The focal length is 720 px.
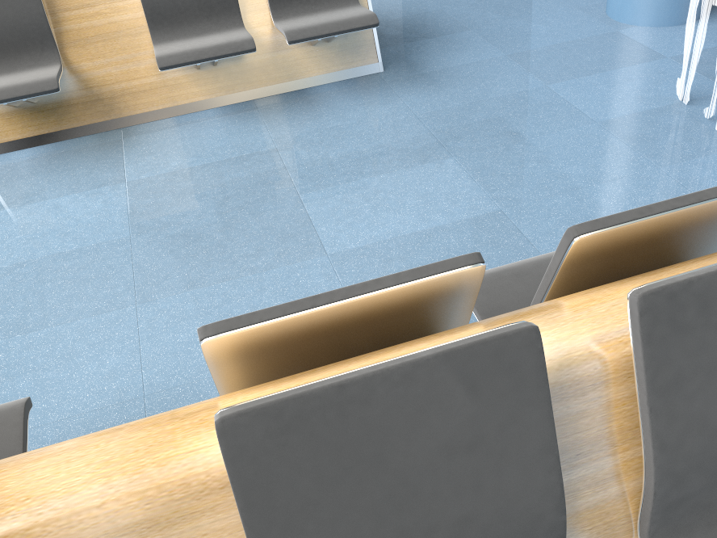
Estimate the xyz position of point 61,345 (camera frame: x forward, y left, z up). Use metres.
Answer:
(2.52, 1.04, -0.27)

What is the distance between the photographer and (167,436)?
3.60ft

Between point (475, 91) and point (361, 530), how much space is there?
3147 millimetres

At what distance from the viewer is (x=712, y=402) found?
1159 mm

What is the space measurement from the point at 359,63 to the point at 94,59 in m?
1.44

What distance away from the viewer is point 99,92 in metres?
3.86

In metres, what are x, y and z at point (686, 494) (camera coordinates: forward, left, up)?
(1.21, -0.56, -0.39)

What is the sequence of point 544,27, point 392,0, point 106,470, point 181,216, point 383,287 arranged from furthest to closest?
1. point 392,0
2. point 544,27
3. point 181,216
4. point 383,287
5. point 106,470

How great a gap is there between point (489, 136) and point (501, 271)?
1.63 meters

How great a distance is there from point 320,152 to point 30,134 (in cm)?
160

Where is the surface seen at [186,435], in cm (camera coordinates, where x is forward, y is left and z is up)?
(109, 26, -25)

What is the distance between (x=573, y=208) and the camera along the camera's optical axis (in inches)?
113

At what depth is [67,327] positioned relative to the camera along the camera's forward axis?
2.60 metres

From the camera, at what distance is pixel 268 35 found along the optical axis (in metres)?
3.99

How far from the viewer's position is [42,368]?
2.43 meters

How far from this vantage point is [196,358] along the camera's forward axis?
239 cm

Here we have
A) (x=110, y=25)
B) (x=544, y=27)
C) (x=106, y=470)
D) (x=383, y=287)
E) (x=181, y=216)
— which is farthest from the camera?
(x=544, y=27)

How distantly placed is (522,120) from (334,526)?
9.29 feet

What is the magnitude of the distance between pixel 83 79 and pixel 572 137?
8.30ft

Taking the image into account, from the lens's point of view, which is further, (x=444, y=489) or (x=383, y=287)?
(x=383, y=287)

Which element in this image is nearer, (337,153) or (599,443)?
(599,443)

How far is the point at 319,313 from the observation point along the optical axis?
116 cm

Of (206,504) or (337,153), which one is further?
(337,153)
